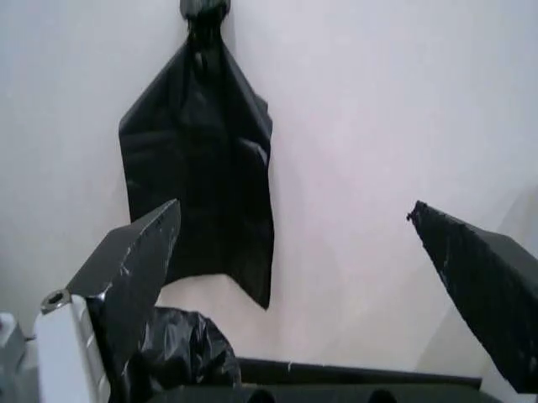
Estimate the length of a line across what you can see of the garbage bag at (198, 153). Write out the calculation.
Real size ≈ 24.9 cm
Opposite edges: (122, 155), (270, 153)
Apparent size = √((270 - 122)² + (155 - 153)²) = 148 px
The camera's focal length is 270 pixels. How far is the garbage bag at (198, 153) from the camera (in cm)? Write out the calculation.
Distance = focal length · real size / apparent size = 270 · 24.9 / 148 = 45.4 cm
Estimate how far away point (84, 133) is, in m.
0.522
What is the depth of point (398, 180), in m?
0.506
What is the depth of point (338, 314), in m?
0.586
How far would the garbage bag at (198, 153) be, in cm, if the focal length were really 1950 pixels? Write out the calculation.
Distance = focal length · real size / apparent size = 1950 · 24.9 / 148 = 328.1 cm
